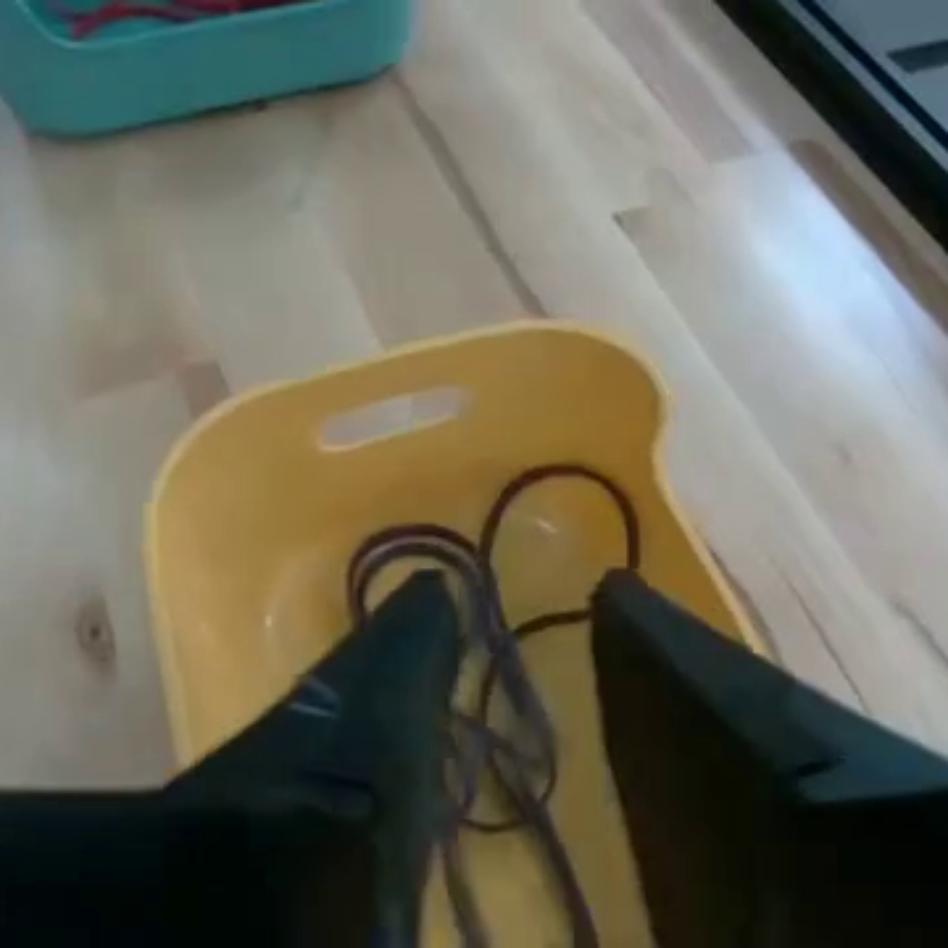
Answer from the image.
**fingertips to the oblong yellow plastic basket @ x=248, y=501 under 5.5 inches? Return a boolean.**
True

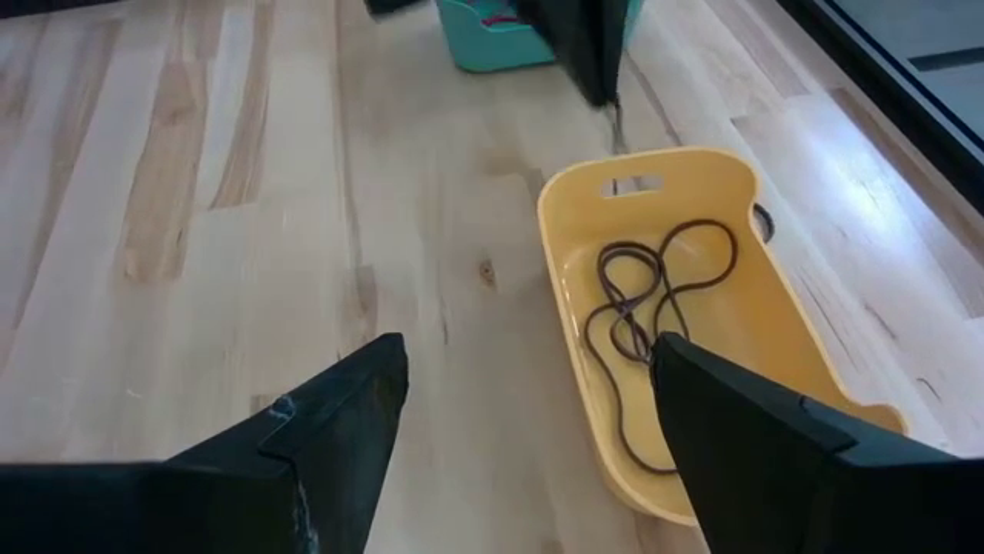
**fingertips to the yellow basket @ x=677, y=310 under 4 inches? Return a boolean.**
False

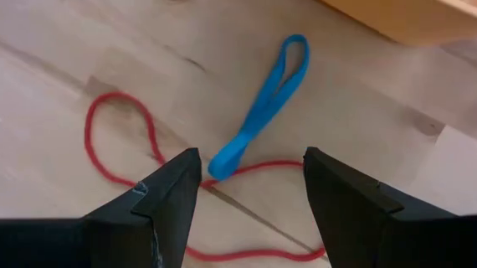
**fingertips to the yellow basket @ x=399, y=1 under 2 inches? Return a boolean.**
False

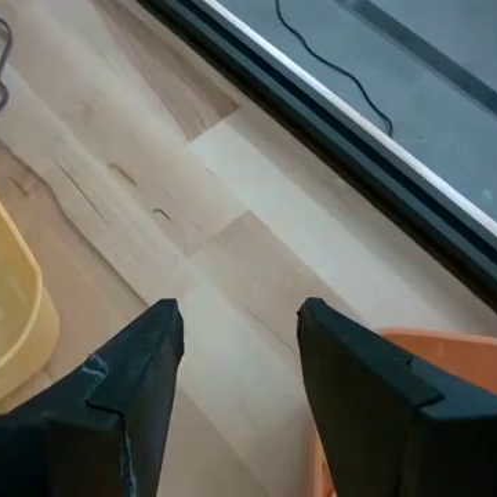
**fingertips to the orange basket @ x=482, y=362 under 3 inches? Return a boolean.**
False

